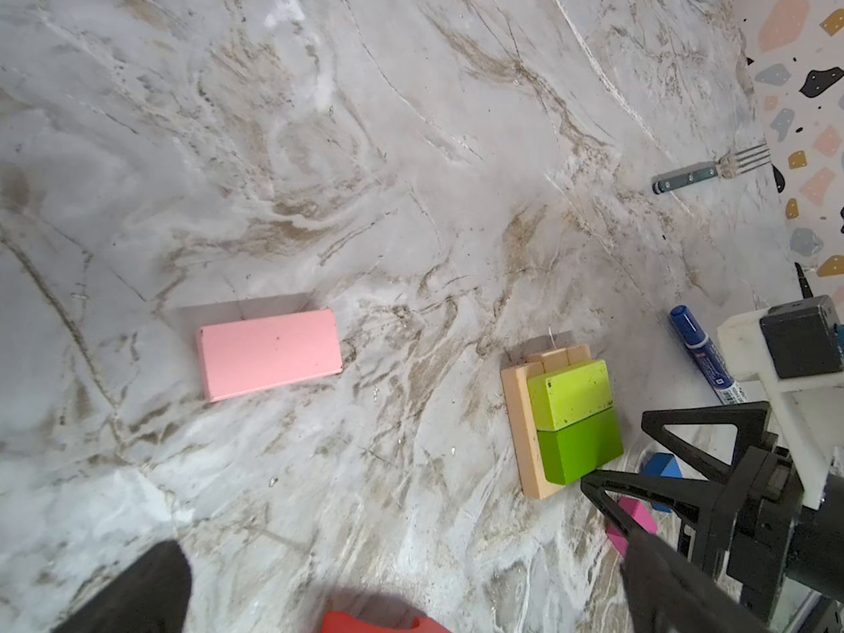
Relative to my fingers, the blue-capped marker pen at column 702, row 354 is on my right.
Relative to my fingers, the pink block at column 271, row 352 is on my left.
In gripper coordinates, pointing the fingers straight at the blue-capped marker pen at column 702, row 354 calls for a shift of 265 millimetres to the right and 125 millimetres down.
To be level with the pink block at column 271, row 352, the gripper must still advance 110 millimetres.
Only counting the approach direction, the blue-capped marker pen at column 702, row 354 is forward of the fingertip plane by 278 millimetres.
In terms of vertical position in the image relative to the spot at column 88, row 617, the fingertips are further up.
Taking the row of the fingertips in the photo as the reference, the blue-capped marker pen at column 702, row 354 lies above it.
